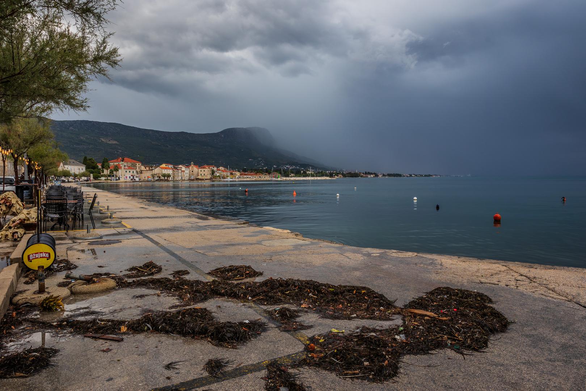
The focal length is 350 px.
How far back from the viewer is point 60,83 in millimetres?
6852

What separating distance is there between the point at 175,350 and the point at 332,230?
59.7 ft

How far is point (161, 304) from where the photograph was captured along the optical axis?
522 centimetres

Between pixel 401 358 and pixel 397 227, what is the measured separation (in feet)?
69.4

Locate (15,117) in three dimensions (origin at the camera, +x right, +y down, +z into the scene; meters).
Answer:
(-5.61, -1.58, 7.02)

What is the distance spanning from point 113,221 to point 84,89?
859cm

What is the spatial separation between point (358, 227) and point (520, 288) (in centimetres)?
1757

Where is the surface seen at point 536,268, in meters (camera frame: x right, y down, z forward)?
(5.73, 1.72, 8.17)

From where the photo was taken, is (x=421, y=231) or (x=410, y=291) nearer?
(x=410, y=291)

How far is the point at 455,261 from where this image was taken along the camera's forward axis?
29.0 ft

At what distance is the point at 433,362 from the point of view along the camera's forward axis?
3.60 meters

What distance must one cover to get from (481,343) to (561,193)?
82795 mm

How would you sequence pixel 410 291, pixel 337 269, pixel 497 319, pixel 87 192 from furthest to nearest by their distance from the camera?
pixel 87 192, pixel 337 269, pixel 410 291, pixel 497 319

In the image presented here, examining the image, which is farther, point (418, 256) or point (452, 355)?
point (418, 256)

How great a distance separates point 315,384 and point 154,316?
2472 millimetres

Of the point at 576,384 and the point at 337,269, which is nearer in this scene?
the point at 576,384

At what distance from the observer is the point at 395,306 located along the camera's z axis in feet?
17.3

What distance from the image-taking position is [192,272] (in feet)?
23.7

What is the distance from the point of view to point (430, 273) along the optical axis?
7473 millimetres

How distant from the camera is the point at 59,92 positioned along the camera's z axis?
7.04 meters

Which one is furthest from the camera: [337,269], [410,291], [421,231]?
[421,231]

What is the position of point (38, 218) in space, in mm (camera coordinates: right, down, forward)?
(-4438, 395, 6055)

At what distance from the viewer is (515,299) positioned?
5652mm
